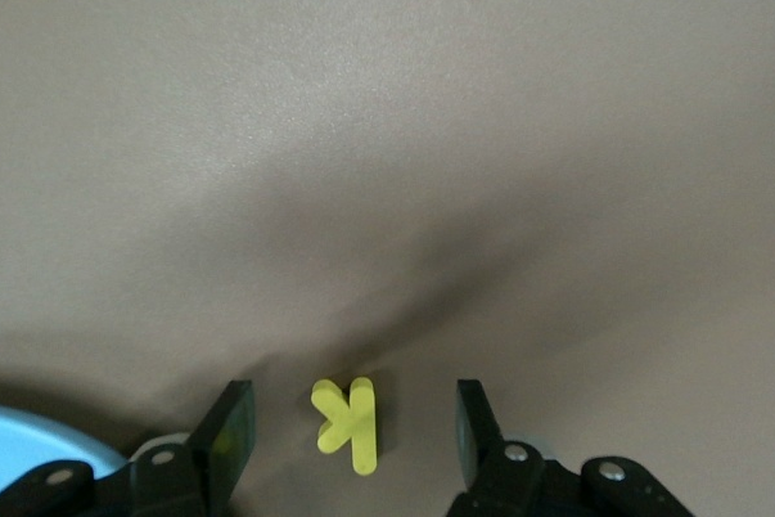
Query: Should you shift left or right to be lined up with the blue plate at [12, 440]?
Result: left
